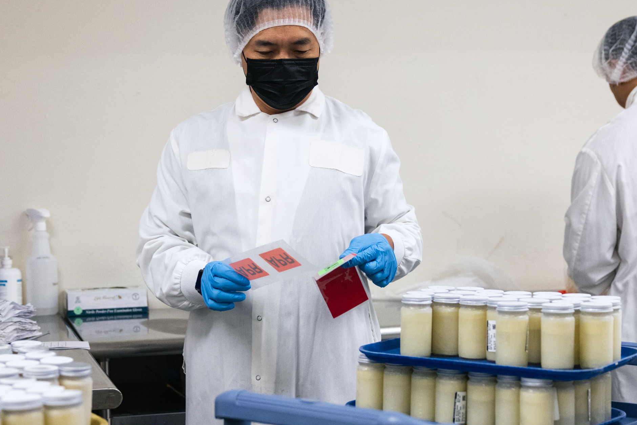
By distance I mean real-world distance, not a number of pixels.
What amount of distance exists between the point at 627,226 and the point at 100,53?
75.0 inches

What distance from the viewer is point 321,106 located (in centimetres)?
226

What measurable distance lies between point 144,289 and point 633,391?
1.68 m

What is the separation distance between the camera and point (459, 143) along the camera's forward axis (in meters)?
3.58

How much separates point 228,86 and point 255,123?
1080 millimetres

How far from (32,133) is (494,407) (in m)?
2.14

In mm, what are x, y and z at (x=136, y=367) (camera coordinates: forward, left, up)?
(3067, 667, -566)

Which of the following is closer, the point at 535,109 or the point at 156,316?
the point at 156,316

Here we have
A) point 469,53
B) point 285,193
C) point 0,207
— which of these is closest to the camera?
point 285,193

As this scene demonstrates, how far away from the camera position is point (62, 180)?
3065mm

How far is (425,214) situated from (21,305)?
168 cm

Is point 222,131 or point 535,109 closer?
point 222,131

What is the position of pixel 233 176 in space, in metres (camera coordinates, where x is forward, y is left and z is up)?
(2.18, 0.22, 0.09)

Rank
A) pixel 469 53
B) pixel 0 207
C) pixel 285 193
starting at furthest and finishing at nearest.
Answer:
pixel 469 53, pixel 0 207, pixel 285 193

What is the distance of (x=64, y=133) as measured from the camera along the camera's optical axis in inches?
121

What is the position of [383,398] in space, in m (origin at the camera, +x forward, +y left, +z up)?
(1.58, -0.12, -0.35)

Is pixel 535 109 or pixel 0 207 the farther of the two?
pixel 535 109

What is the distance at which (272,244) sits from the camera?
1.91 m

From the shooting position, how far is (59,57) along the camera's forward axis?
10.0ft

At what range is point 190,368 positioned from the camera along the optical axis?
2170 millimetres

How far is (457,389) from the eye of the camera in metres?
1.51

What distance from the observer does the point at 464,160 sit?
3.59 meters

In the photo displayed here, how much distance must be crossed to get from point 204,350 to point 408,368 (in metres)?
0.72
